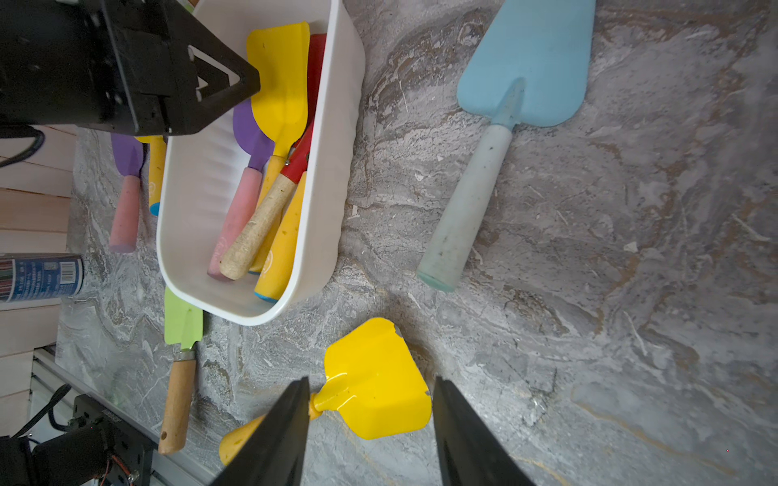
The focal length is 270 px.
<question>in the image, relative to the light blue trowel, is the white storage box at pixel (206, 164) left or right?</question>
<answer>left</answer>
<question>When the light blue trowel is the comparison point, does the white storage box at pixel (206, 164) sit closer to the camera or farther from it?</question>
<answer>farther</answer>
<question>Which way across the photo must the light blue trowel be dragged so that it reaches the yellow shovel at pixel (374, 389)? Answer right or left.</question>
<answer>left</answer>
<question>In the image, is the white storage box at pixel (206, 164) up or down from the yellow shovel?</question>
<answer>up</answer>
<question>The light blue trowel stays where it is. Does the yellow shovel need to move up or down in the image to get there?</question>
<answer>up</answer>
